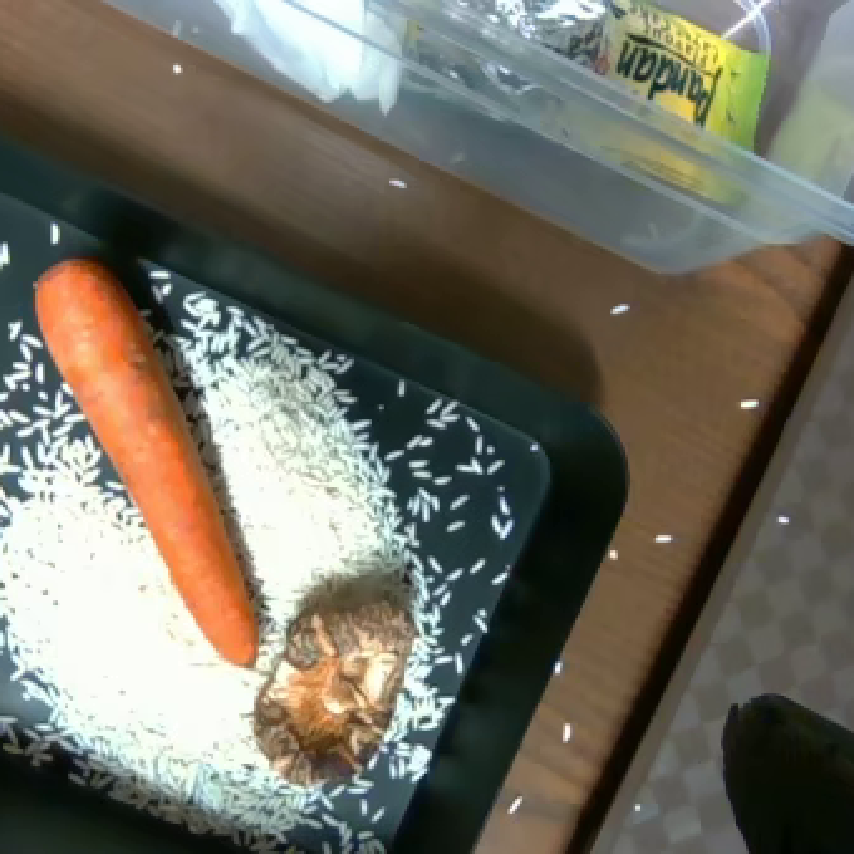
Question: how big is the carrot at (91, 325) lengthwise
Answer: 126 millimetres.

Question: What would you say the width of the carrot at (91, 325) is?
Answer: 24 millimetres.

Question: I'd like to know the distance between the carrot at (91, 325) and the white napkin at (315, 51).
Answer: 106 millimetres.

